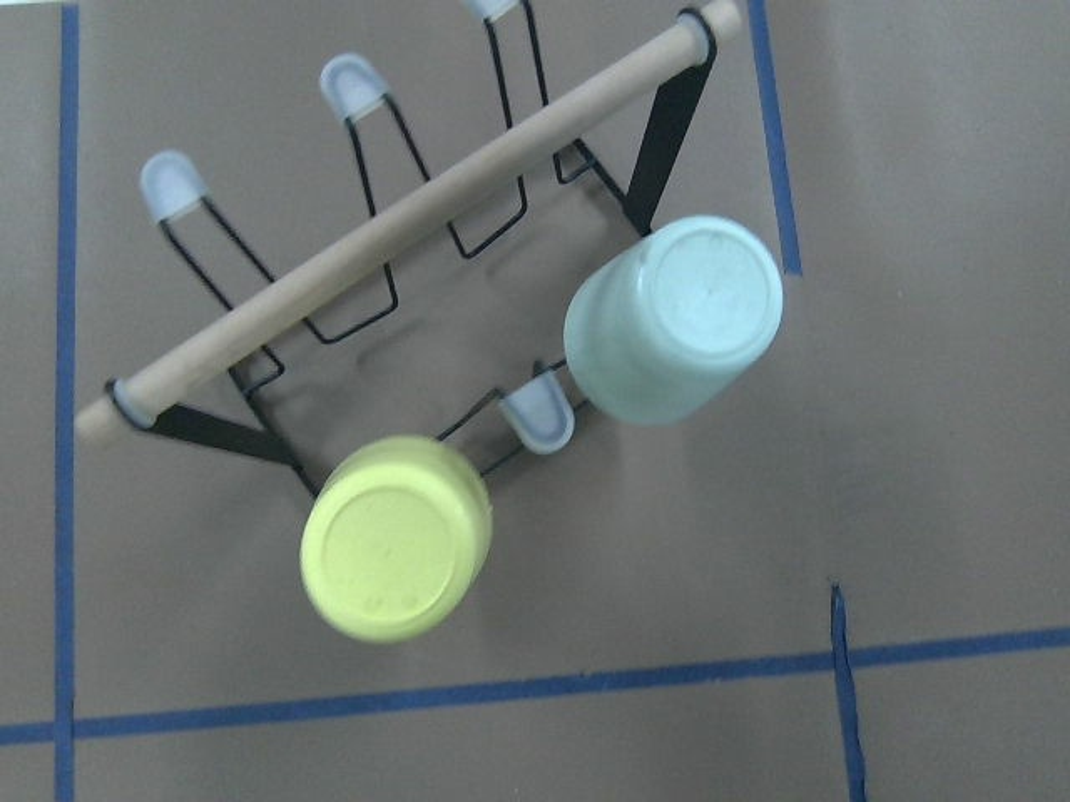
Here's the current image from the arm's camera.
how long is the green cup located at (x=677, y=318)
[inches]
3.8 inches
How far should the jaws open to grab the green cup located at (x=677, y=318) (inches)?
2.5 inches
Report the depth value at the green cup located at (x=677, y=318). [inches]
11.1 inches
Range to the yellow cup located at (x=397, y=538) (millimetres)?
258 millimetres
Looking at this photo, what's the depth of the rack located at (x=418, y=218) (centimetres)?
25.9 centimetres
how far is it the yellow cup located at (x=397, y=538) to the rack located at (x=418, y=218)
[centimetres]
10.7 centimetres
